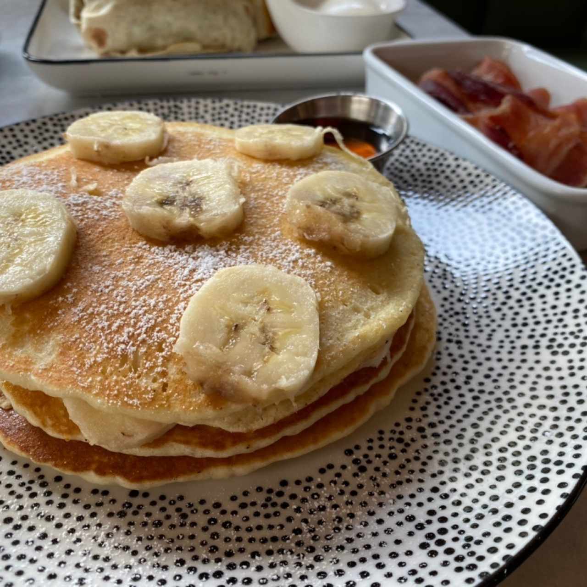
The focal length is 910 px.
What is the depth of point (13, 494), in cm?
26.9
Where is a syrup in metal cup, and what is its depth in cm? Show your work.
Position in the image: (353, 122)
Endpoints: (285, 107), (405, 135)
Apparent size = sqrt((405 - 285)**2 + (135 - 107)**2) = 123 px
True size ~ 5.3 cm
Distance from the camera = focal length * true size / apparent size = 910 * 5.3 / 123 = 39.2 cm
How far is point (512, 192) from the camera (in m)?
0.357
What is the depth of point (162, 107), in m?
0.397
